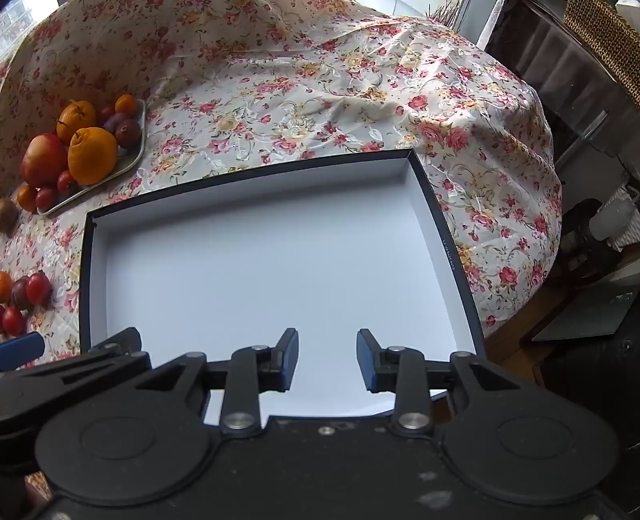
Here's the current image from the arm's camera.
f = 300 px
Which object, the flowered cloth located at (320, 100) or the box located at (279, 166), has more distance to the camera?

flowered cloth

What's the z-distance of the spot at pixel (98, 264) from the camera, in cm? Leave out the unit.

22.6

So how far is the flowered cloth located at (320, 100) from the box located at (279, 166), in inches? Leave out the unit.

5.0

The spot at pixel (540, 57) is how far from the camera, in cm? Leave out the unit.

33.3

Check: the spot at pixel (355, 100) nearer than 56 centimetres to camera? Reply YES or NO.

YES

